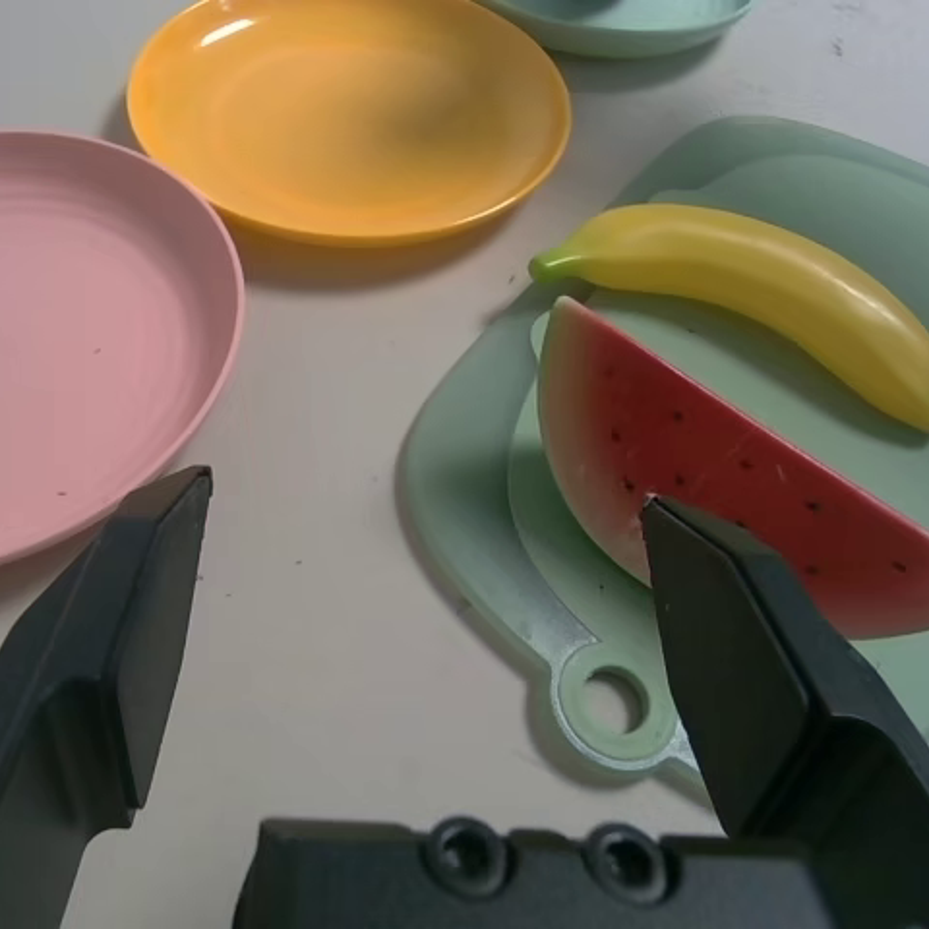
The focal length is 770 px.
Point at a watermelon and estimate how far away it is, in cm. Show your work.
Position in the image: (732, 486)
Opposite edges: (546, 398), (904, 632)
Size in pixels = sqrt((904 - 546)**2 + (632 - 398)**2) = 428 px
True size ~ 10.5 cm
Distance from the camera = focal length * true size / size in pixels = 770 * 10.5 / 428 = 18.9 cm
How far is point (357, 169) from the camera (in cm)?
34.1
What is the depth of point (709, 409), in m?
0.191
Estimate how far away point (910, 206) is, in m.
0.346
